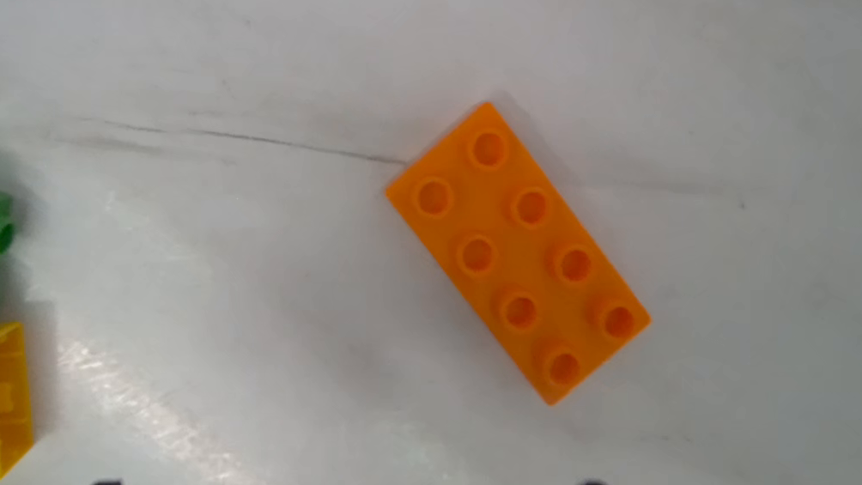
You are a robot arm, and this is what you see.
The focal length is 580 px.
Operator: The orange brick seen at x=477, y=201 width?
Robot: 3.1 cm
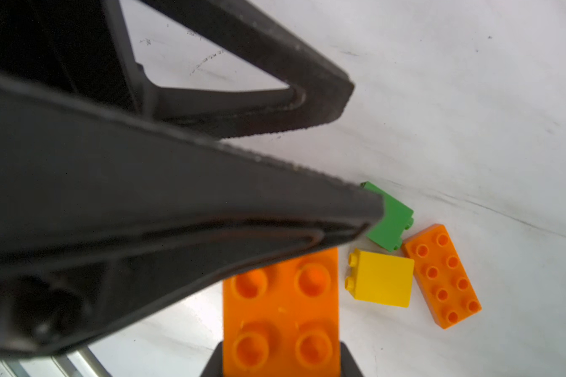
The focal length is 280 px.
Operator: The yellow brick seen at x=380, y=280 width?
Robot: 4.3 cm
